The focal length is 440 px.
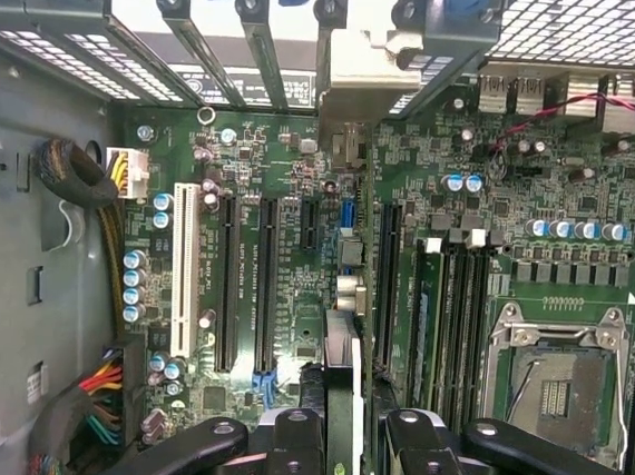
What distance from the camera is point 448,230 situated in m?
0.211

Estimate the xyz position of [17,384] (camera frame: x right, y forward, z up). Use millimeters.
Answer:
(-110, 158, -54)

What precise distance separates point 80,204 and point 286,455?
0.130m

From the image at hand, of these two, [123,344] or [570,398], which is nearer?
[123,344]

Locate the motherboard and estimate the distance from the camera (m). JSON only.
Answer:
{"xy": [298, 182], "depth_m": 0.224}

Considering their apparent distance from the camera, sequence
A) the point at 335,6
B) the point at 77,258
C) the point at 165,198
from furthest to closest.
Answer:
the point at 165,198, the point at 77,258, the point at 335,6

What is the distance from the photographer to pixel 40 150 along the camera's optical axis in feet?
0.527

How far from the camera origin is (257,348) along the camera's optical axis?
22.8 cm

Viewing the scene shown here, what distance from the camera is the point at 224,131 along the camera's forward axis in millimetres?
220

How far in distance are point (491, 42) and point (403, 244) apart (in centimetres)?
12.4

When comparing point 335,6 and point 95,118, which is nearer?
point 335,6

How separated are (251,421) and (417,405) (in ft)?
0.290

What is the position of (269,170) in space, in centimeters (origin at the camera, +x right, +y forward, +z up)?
(-2.4, 22.3, 3.4)

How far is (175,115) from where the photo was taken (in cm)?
22.0

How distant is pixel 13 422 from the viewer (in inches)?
6.20

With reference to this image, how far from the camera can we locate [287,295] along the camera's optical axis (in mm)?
228

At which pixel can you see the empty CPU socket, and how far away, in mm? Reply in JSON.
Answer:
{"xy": [555, 387], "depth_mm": 232}

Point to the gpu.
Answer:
(341, 355)

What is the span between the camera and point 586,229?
218 mm

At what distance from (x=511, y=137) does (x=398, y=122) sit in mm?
58
